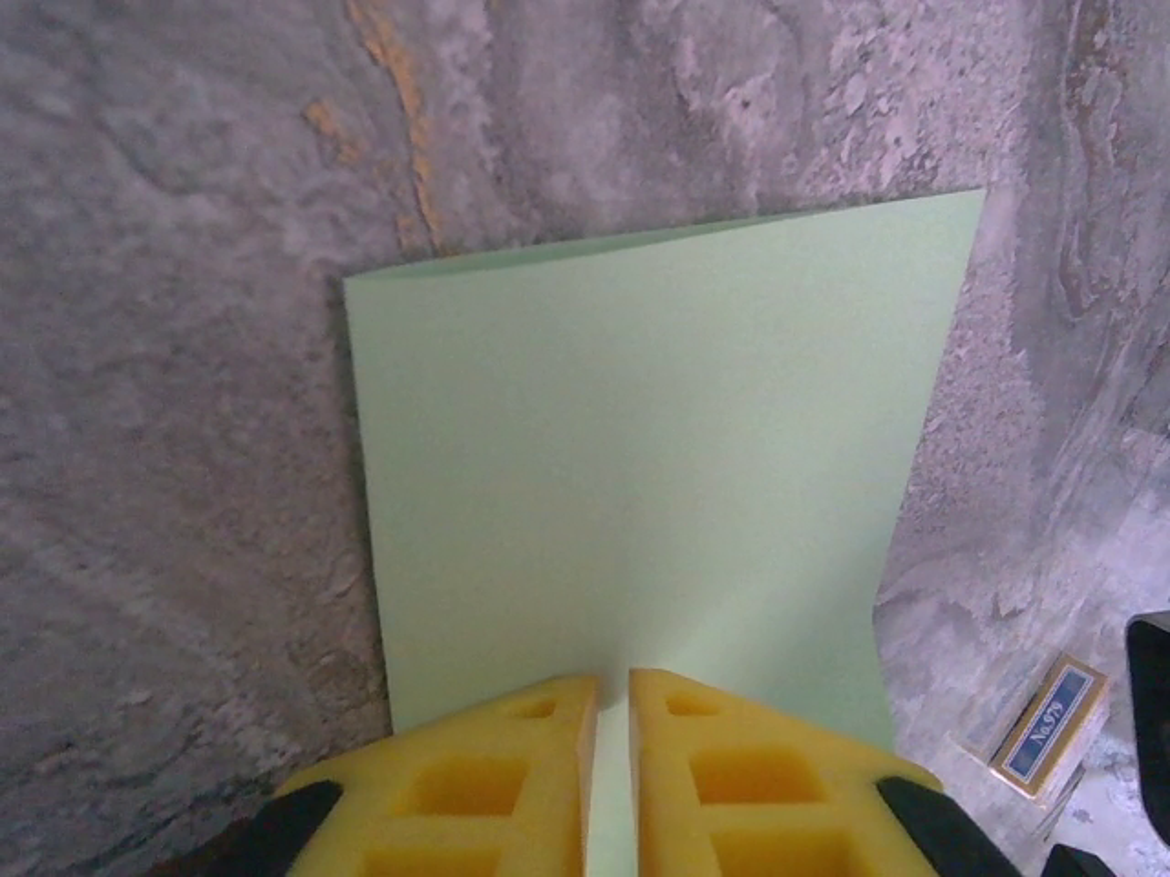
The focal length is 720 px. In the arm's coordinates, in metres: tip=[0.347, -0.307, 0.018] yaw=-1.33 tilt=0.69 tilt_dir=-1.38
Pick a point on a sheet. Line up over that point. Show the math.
Sheet: at (659, 475)
Going straight down, the gripper lands at: (597, 702)
Error right in the image ~ 0.008 m
Error up in the image ~ 0.032 m
Image right, in the arm's axes = (cos(yaw), sin(yaw)) = (cos(-1.33), sin(-1.33)) = (0.238, -0.971)
Image up, in the arm's axes = (-sin(yaw), cos(yaw)) = (0.971, 0.238)
Move = error right * image right + error up * image up = 0.008 * (0.238, -0.971) + 0.032 * (0.971, 0.238) = (0.033, 0.000) m
New position = tip + move = (0.347, -0.307) + (0.033, 0.000) = (0.380, -0.307) m
Length of the move = sqrt(0.033**2 + 0.000**2) = 0.033 m
Lined up to begin with (within 0.02 m)? 0.033 >= 0.02, so no
